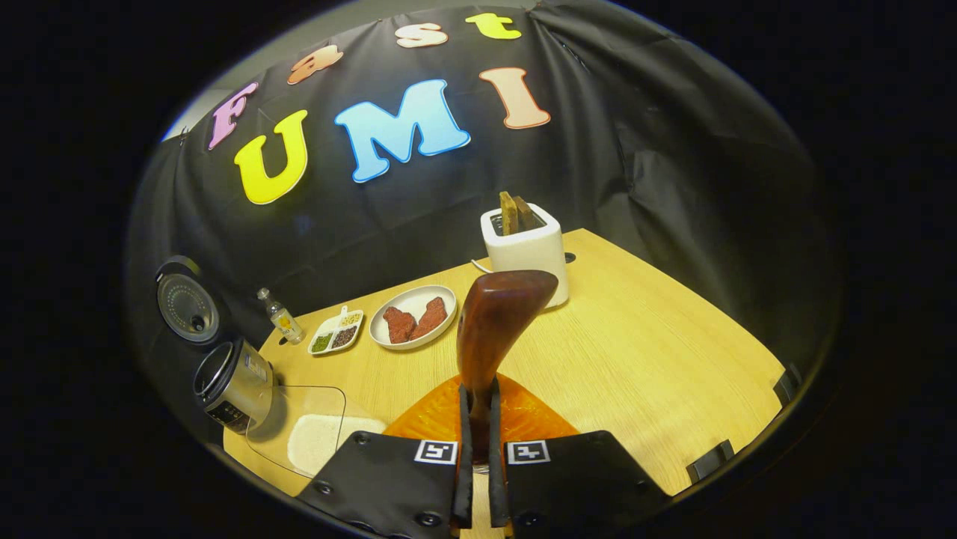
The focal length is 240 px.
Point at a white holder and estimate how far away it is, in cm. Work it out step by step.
Position in the image: (523, 251)
Endpoints: (491, 263), (564, 251)
Size in pixels = √((564 - 491)² + (263 - 251)²) = 74 px
Real size ≈ 10.8 cm
Depth = focal length × real size / size in pixels = 240 × 10.8 / 74 = 35.0 cm
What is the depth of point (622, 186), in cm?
65.2
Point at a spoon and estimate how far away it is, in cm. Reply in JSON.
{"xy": [497, 322], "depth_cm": 8.3}
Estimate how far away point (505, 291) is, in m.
0.080
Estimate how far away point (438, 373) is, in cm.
33.5
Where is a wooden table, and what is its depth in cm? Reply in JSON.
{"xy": [635, 351], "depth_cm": 25.4}
